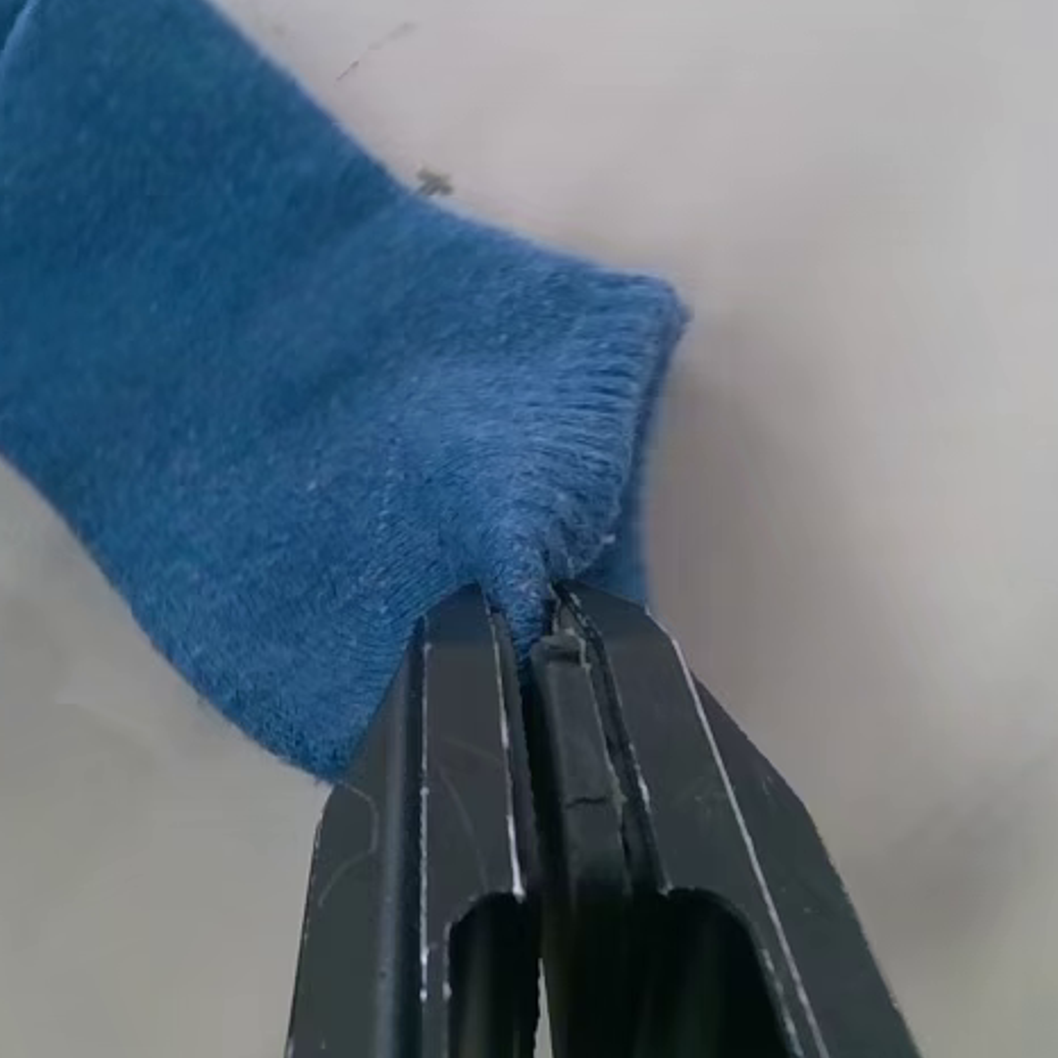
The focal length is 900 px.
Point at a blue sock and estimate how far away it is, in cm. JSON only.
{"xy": [312, 402], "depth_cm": 12.2}
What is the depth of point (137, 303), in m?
0.133
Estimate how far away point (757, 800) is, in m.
0.063
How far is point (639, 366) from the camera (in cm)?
10.7
